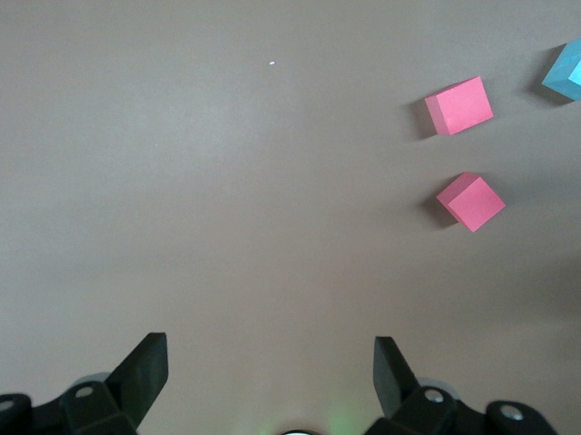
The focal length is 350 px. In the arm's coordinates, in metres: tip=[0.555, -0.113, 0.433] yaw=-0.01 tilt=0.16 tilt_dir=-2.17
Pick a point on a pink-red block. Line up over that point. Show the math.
Pink-red block: at (468, 198)
Where the gripper would land: (311, 200)
Offset right in the picture ≈ 0.232 m
Offset up in the picture ≈ 0.012 m
Picture right, in the arm's axes = (cos(yaw), sin(yaw)) = (cos(-0.01), sin(-0.01)) = (1.000, -0.010)
Picture up, in the arm's axes = (-sin(yaw), cos(yaw)) = (0.010, 1.000)
Move = offset right × picture right + offset up × picture up = 0.232 × (1.000, -0.010) + 0.012 × (0.010, 1.000) = (0.232, 0.010) m
New position = tip + move = (0.555, -0.113) + (0.232, 0.010) = (0.787, -0.103) m
Length of the move = √(0.232² + 0.010²) = 0.232 m
Lined up before moving (within 0.02 m)? 0.232 ≥ 0.02, so no
